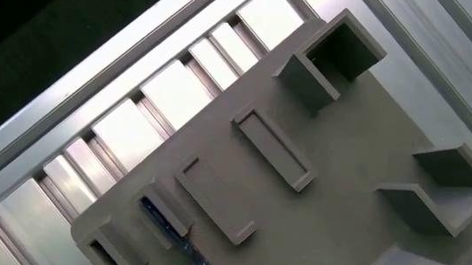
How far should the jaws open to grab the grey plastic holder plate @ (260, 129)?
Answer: 17 millimetres
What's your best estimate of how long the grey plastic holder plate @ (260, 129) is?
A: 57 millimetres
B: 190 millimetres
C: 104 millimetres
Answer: A
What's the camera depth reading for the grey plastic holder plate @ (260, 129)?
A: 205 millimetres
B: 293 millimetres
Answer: A
